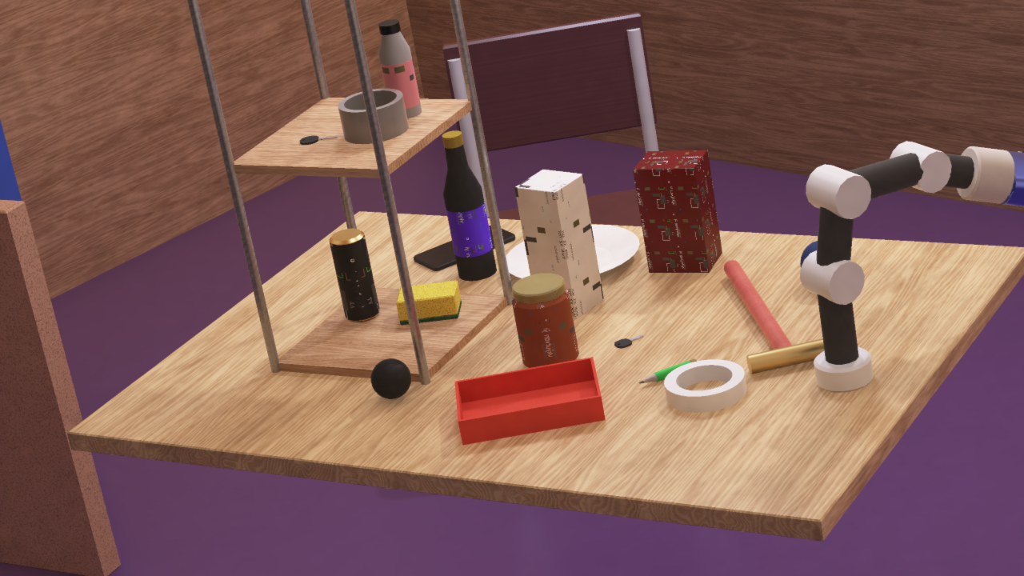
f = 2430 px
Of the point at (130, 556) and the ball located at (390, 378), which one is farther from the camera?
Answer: the point at (130, 556)
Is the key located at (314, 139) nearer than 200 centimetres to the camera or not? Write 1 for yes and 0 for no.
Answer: 0
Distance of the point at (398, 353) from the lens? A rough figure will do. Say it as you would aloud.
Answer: three hundred fifty-one centimetres
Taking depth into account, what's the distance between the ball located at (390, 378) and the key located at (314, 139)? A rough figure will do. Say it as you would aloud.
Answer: thirty-seven centimetres
